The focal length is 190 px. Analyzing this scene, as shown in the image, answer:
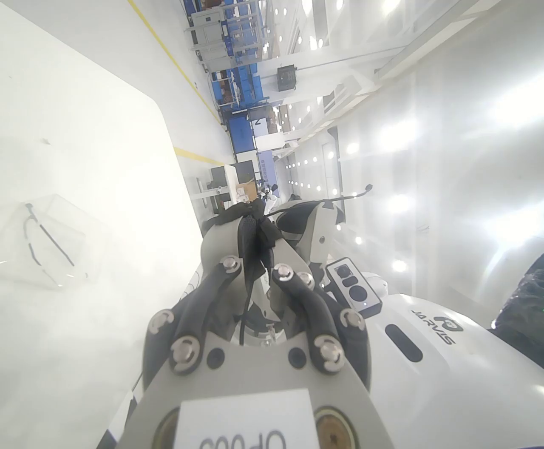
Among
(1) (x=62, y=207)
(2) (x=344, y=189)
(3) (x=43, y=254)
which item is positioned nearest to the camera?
(3) (x=43, y=254)

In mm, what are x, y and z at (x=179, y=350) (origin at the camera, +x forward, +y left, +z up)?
(61, 26, -41)

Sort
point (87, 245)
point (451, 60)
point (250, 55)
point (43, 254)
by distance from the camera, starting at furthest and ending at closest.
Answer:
point (250, 55) → point (451, 60) → point (87, 245) → point (43, 254)

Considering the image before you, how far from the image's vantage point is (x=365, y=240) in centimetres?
524.2

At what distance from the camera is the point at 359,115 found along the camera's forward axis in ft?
15.605

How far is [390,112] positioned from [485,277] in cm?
344.7

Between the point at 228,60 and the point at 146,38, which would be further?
the point at 228,60

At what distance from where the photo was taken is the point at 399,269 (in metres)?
4.357

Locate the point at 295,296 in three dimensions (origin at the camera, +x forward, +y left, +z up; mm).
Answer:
(81, -14, -31)

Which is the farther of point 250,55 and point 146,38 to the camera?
point 250,55

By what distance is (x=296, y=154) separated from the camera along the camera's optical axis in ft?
22.766

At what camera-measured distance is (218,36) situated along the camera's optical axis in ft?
13.295

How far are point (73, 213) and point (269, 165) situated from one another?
668.7 centimetres

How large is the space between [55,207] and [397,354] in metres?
0.573

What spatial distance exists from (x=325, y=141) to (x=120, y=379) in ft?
23.285

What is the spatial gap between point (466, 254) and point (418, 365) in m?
4.338

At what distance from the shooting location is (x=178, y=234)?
0.630 metres

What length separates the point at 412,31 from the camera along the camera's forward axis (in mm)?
3328

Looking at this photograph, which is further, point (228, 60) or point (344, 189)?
point (344, 189)

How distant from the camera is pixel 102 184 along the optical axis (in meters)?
0.366

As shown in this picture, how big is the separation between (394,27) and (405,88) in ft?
3.593

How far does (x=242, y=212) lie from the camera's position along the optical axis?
0.387ft

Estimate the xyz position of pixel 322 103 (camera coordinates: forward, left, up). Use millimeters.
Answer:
(5623, -1801, 3524)
